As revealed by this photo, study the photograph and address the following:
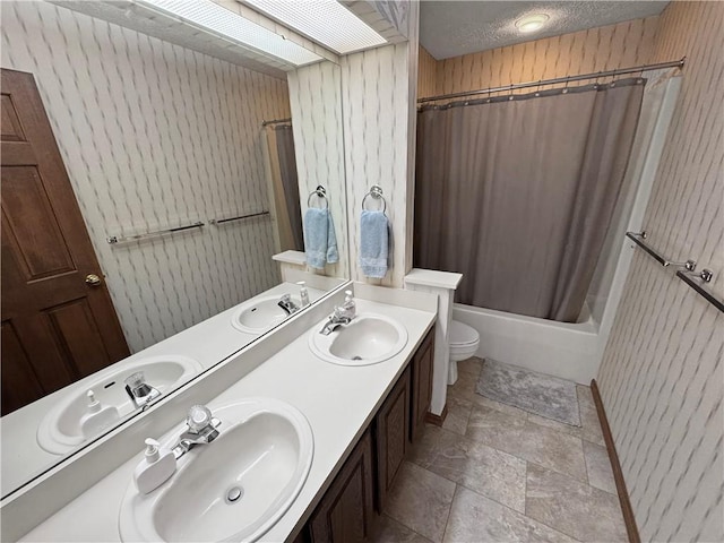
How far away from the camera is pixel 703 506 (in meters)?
0.88

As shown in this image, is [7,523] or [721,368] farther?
[721,368]

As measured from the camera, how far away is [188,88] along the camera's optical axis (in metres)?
0.86

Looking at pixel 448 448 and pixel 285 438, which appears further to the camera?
pixel 448 448

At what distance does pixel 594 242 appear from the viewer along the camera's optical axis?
6.29 feet

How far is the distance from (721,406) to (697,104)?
4.10ft

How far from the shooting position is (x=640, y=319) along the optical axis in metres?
1.49

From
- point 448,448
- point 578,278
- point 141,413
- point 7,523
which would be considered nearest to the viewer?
point 7,523

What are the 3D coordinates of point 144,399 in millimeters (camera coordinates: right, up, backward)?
(-600, -354, -810)

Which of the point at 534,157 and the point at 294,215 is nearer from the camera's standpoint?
the point at 294,215

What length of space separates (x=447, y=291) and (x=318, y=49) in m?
1.25

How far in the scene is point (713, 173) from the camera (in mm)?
1069

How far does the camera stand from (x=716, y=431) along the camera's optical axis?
871mm

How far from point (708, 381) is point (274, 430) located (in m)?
1.38

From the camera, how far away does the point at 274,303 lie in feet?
4.14

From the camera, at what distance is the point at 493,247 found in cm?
223

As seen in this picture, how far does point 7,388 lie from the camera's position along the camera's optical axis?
0.60m

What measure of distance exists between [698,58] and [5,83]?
2396mm

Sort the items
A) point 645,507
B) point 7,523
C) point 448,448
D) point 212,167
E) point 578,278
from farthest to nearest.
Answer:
point 578,278
point 448,448
point 645,507
point 212,167
point 7,523

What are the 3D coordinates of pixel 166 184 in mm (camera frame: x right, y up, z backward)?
(-560, 249, -844)

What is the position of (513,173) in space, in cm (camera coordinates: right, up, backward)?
(104, 68, -203)

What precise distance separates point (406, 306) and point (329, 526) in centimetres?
101

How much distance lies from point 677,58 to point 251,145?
2307 mm
